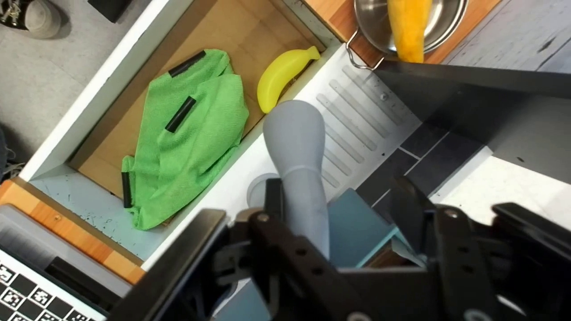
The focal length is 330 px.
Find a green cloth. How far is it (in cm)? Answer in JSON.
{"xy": [181, 157], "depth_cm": 41.2}
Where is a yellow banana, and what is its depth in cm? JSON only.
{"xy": [288, 65], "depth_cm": 39.4}
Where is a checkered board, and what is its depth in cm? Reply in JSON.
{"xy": [34, 300], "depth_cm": 33.0}
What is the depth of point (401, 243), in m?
0.20
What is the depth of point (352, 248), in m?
0.21
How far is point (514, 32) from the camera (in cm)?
26.2
